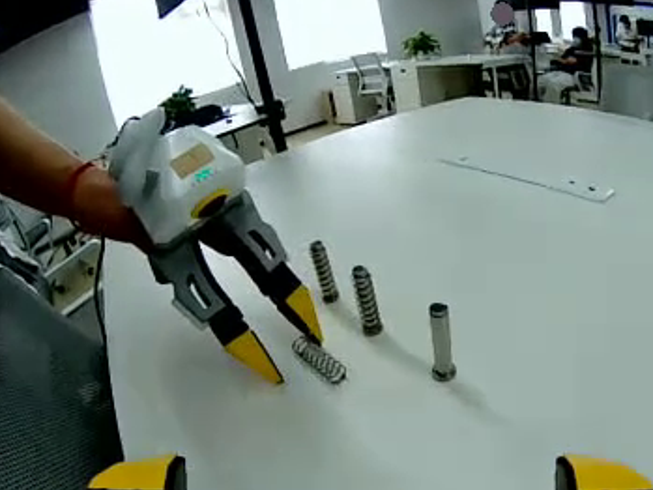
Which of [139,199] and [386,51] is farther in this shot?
[386,51]

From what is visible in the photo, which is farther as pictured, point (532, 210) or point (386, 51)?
point (386, 51)

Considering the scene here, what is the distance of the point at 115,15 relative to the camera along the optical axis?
11.501 feet

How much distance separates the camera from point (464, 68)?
380.0 centimetres

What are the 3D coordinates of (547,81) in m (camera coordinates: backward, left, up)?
(-3.441, -2.248, 1.791)

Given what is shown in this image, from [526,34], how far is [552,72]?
0.616m

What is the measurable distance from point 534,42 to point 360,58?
2.124m

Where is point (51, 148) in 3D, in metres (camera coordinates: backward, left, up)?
(-0.284, 0.247, 0.090)

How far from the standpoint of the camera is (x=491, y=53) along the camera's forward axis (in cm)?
379.9

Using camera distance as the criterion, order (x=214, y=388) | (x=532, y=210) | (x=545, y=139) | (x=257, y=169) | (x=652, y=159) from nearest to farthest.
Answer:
(x=214, y=388) → (x=532, y=210) → (x=652, y=159) → (x=545, y=139) → (x=257, y=169)

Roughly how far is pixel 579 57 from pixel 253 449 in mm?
4501

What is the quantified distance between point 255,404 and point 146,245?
0.454ft

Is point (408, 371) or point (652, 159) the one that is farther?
point (652, 159)

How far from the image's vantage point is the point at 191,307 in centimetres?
26.1

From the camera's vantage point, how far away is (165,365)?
0.332m

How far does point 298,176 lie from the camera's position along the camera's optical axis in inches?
29.40

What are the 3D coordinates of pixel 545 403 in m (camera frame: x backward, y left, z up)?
(-0.204, -0.135, -0.097)

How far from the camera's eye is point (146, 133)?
8.12 inches

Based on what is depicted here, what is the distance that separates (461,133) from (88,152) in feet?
14.447

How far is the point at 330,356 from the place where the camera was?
0.290 metres

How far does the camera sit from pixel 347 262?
0.414 meters

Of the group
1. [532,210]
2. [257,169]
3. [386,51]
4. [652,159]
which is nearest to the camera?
[532,210]

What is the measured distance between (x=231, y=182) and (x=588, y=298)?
28.7 cm
